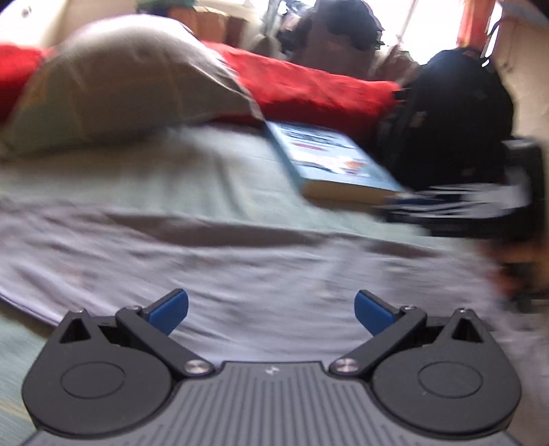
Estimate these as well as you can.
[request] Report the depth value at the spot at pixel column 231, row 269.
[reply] 0.195 meters
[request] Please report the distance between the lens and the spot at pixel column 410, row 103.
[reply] 0.471 meters
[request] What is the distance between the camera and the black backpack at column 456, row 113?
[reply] 0.413 meters
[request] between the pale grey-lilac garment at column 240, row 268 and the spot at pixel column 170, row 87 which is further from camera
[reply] the spot at pixel column 170, row 87
